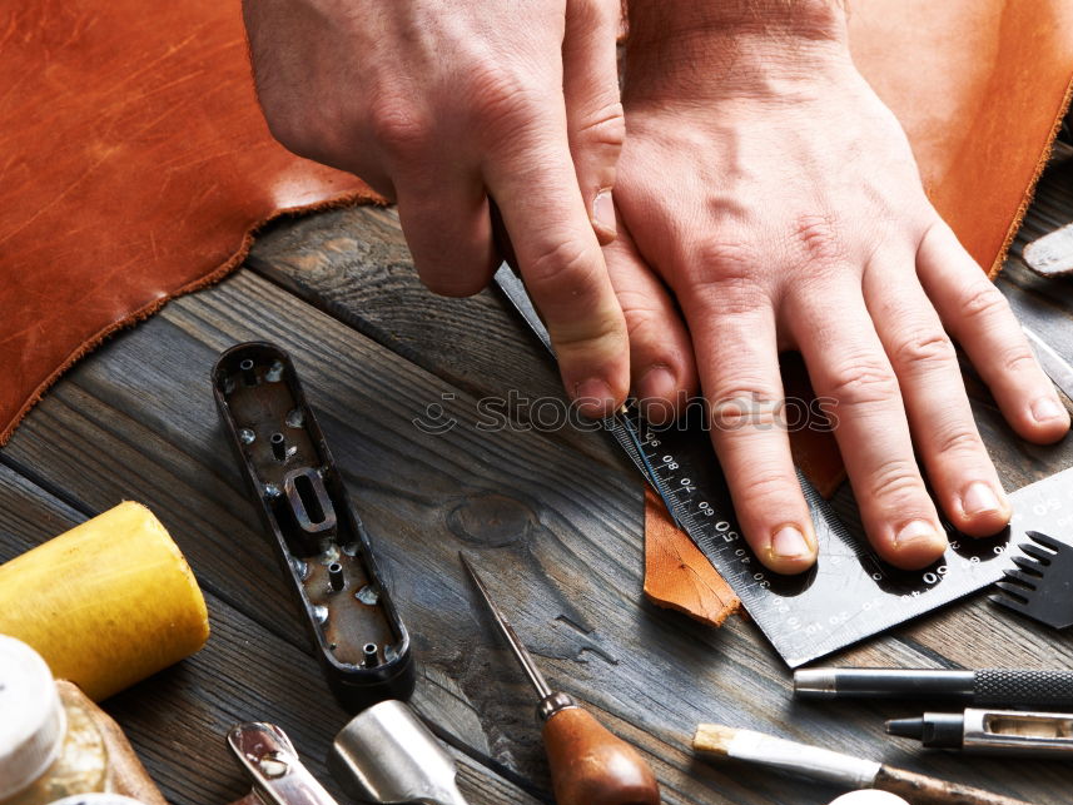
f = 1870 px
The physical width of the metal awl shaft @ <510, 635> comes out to 4 millimeters.
